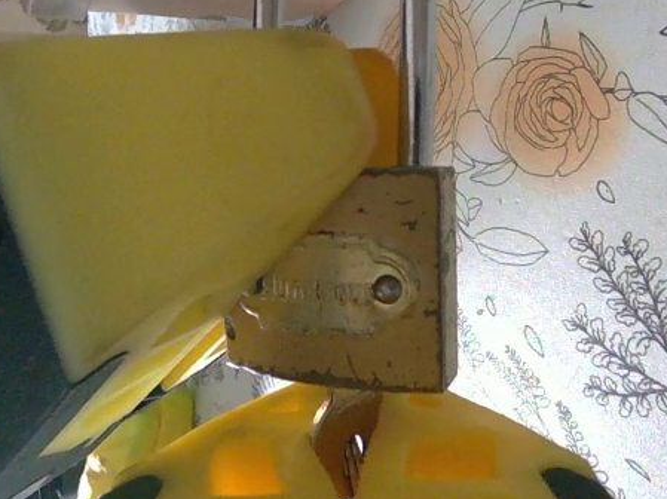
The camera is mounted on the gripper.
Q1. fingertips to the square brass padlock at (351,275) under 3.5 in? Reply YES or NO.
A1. YES

